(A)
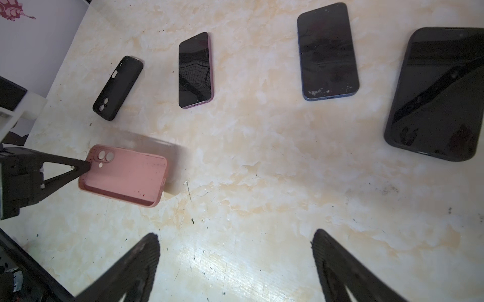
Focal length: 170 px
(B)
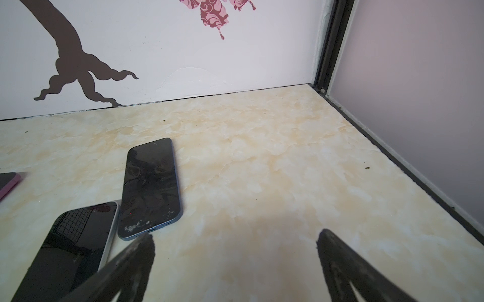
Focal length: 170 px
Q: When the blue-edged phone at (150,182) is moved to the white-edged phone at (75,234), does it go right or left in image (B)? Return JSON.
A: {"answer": "left"}
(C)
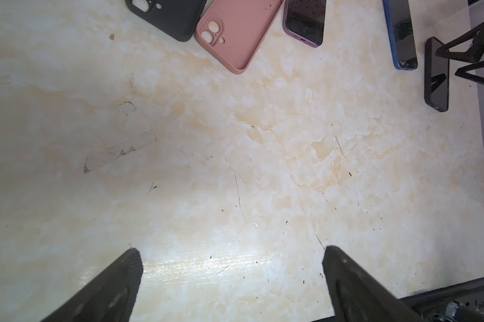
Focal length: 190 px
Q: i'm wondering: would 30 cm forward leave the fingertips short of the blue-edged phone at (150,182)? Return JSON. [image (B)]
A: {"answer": false}
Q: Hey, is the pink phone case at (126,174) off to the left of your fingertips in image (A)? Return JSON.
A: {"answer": true}
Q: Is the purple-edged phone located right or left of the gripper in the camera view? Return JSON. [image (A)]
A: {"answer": "left"}
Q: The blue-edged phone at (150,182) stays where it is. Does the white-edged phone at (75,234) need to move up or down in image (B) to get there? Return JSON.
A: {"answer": "up"}
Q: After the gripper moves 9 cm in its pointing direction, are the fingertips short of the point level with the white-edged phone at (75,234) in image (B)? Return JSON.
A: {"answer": false}
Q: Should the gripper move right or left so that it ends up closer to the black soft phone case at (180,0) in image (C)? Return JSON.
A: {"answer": "left"}
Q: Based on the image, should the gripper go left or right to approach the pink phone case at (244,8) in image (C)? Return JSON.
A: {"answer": "right"}
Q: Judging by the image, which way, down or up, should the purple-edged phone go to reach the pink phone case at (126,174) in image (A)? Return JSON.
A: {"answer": "down"}
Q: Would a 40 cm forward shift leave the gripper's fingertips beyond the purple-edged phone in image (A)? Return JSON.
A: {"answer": true}
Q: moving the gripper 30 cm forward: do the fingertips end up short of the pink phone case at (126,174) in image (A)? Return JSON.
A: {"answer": false}
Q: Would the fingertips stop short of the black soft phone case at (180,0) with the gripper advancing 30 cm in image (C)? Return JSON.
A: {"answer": false}
